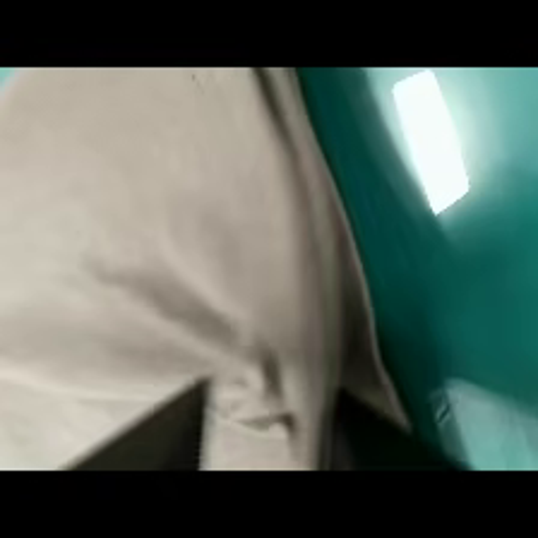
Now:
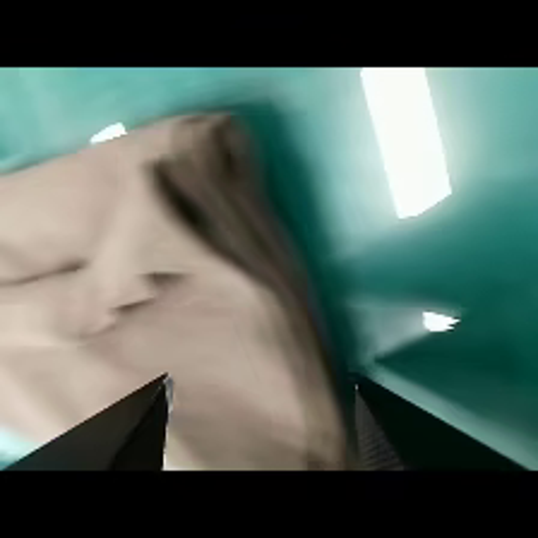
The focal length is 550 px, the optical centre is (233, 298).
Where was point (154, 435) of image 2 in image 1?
on the gripper
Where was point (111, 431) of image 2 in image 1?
on the gripper
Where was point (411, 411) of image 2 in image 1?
on the gripper
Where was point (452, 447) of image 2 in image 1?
on the gripper
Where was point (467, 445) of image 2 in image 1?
on the gripper
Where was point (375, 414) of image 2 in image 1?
on the gripper
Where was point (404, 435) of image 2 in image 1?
on the gripper
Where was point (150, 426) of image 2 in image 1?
on the gripper
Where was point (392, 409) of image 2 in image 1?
on the gripper
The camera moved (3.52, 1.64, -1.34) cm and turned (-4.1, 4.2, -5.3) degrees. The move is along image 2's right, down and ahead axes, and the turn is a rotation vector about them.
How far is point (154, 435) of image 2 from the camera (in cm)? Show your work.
In image 1: it moves with the camera, so can't triangulate
Depth ≈ 17.6 cm
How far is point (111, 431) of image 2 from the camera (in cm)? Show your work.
In image 1: it moves with the camera, so can't triangulate
Depth ≈ 14.8 cm
